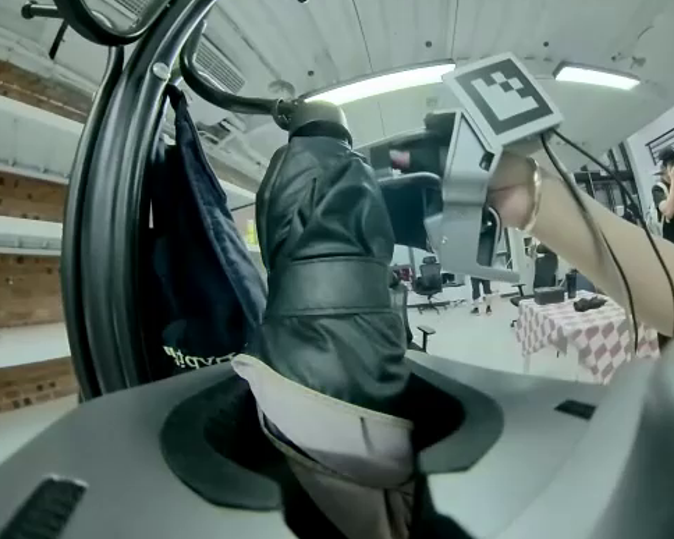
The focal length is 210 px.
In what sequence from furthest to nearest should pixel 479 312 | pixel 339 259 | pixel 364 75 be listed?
pixel 479 312
pixel 364 75
pixel 339 259

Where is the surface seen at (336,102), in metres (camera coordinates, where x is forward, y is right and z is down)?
(1.323, 0.003, -1.272)

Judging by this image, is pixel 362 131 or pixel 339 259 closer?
pixel 339 259

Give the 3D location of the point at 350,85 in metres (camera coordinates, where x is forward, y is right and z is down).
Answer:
(1.163, 0.104, -1.285)

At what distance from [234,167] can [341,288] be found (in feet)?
8.779

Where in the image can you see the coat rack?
[112, 244]

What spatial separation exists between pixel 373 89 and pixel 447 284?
4.504 meters

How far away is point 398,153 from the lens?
0.135m

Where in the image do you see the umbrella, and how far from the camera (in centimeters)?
(326, 251), 8.5 centimeters

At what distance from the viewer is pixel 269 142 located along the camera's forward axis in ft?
7.382

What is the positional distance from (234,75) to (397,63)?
134.4 cm

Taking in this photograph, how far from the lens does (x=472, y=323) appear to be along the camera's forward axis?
318.3 cm

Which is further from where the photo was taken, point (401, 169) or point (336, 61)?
point (336, 61)

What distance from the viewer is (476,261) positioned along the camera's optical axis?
132 millimetres

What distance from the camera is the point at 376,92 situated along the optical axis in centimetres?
125.1

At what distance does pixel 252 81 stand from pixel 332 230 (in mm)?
2147

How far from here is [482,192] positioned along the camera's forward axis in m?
0.112

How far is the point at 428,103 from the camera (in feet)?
5.979

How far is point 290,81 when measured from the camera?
1.401 m
